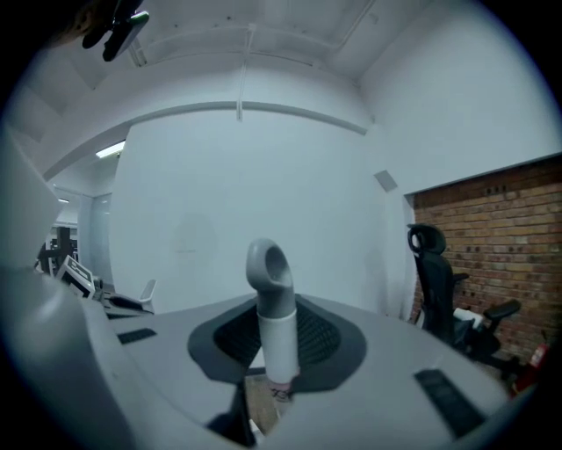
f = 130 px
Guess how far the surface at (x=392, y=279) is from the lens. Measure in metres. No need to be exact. The camera is separated from the surface at (x=392, y=279) by 1.01 m.
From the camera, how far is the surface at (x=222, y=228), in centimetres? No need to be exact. The distance between the lens and the surface at (x=222, y=228) is 74 cm.
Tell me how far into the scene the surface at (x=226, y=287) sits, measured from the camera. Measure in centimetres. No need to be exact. The surface at (x=226, y=287) sits 73 cm from the camera.
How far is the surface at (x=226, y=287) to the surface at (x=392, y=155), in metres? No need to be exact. Measured in 3D, the distance from the surface at (x=226, y=287) to the surface at (x=392, y=155) is 1.72 m.
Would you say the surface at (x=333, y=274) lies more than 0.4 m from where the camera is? yes
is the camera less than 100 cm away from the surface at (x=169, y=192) yes
